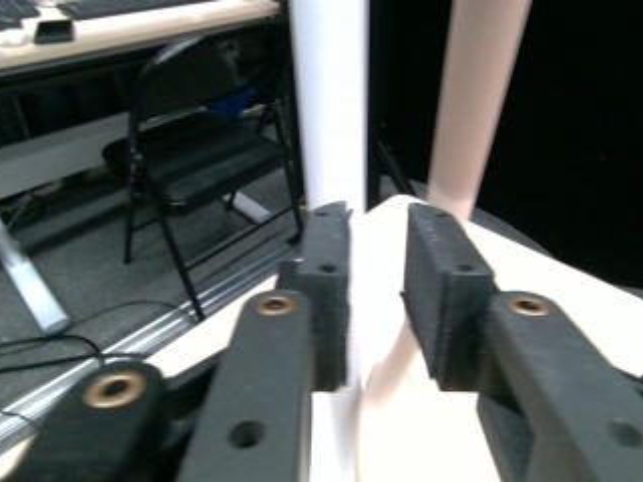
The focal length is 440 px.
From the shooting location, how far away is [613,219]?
3.757ft

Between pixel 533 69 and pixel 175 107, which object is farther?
pixel 533 69

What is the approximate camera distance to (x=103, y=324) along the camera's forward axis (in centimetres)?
131.8

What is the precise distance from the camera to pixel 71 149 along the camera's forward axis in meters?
1.47

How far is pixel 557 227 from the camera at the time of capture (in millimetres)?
1275

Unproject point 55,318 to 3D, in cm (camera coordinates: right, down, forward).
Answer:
(-76.5, 22.3, 129.6)

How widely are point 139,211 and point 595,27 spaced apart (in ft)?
5.07

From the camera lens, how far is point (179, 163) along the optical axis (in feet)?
3.89

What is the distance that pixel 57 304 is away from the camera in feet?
4.39

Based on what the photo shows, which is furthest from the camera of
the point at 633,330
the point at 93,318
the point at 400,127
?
the point at 400,127

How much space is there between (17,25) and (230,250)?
0.83m

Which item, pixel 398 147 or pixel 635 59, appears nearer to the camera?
pixel 635 59

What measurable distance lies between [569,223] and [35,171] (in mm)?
1661

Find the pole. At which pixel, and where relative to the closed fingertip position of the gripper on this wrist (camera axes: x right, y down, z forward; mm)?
(328, 99), offset (-15, -40, 6)

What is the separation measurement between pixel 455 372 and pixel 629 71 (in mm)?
1189

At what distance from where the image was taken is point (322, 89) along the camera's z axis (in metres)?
0.12

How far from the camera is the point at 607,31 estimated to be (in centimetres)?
95.4

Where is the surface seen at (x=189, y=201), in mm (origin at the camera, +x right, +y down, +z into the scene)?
(-321, -96, 1091)
